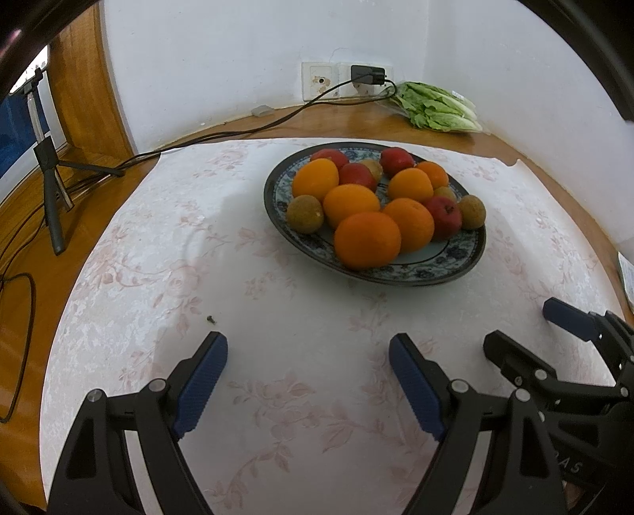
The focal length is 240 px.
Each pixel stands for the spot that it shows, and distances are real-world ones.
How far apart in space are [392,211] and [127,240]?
208mm

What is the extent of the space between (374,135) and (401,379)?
0.322m

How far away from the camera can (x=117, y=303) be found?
12.9cm

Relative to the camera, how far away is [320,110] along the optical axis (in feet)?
1.209

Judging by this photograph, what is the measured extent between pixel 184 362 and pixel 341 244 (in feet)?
0.292

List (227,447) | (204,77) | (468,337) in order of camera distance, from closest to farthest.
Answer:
1. (227,447)
2. (468,337)
3. (204,77)

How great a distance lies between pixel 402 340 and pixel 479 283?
9.1 centimetres

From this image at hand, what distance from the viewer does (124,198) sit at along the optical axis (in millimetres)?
222

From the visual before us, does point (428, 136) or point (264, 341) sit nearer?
point (264, 341)

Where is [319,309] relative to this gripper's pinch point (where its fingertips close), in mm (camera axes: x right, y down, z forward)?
(7, -14, 1)

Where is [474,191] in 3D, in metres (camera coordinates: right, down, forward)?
(0.184, -0.087, 0.211)

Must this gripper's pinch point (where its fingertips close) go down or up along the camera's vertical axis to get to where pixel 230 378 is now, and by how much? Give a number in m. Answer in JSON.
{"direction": "down", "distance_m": 0.018}

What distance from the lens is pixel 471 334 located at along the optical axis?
0.118m

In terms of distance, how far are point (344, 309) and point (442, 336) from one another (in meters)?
0.060

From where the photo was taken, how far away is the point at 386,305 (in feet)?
0.434

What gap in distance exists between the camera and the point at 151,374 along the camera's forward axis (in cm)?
10.4

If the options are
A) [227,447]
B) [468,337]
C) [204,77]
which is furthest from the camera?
[204,77]

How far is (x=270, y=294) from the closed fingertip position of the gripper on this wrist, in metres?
0.030

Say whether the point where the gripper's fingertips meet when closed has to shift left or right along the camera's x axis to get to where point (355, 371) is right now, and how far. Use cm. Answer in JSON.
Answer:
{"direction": "right", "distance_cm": 2.4}

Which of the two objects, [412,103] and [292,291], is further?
[412,103]

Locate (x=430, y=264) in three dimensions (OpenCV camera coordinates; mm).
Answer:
(78, -4, 140)

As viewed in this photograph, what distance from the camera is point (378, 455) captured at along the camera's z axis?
0.275ft

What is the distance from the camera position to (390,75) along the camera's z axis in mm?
433

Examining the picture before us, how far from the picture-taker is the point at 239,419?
95 mm

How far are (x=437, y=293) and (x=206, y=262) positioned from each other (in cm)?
15.1

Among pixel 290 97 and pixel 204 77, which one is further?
pixel 290 97

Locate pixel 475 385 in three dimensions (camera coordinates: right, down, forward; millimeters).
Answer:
(93, 64, 100)
